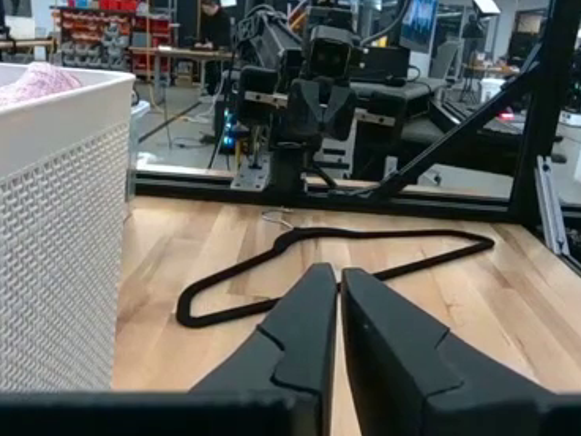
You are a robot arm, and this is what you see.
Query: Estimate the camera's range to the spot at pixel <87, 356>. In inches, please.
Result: around 11.7 inches
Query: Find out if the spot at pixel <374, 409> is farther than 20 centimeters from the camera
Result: no
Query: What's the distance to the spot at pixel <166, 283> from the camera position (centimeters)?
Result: around 53.1 centimeters
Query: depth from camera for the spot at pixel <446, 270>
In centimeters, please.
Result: around 61.5 centimeters
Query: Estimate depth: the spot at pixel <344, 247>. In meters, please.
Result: around 0.656 meters
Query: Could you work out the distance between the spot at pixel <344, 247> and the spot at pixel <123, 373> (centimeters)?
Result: around 33.5 centimeters
